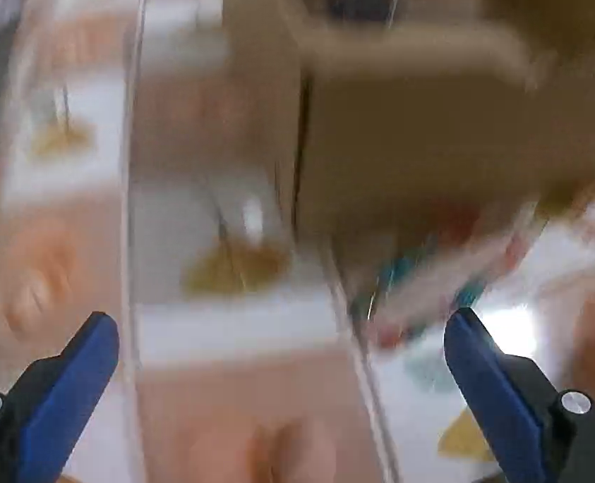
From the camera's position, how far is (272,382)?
0.597ft

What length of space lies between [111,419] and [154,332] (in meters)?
0.05

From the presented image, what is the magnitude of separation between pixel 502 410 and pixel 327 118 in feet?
0.35

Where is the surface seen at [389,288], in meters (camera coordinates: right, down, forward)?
(0.045, 0.023, 0.207)

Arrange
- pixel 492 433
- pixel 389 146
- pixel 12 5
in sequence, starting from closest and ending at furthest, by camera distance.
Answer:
1. pixel 492 433
2. pixel 389 146
3. pixel 12 5

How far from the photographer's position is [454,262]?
0.704ft

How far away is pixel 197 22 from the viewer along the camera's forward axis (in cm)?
30.1

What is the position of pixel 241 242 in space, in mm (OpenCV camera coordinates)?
(-28, 1, 214)

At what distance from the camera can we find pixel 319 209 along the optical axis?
19.3 cm

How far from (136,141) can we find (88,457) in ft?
0.58

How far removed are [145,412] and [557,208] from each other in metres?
0.25

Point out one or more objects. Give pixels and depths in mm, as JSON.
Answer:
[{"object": "patterned tabletop", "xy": [209, 428], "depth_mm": 170}]

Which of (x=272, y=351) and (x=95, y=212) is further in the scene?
(x=95, y=212)

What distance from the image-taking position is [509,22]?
329mm

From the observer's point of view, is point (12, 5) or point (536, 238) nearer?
point (536, 238)

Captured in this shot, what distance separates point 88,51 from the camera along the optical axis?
28.2 cm

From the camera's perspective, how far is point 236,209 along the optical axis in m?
0.22

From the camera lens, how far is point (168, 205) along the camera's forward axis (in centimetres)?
22.2
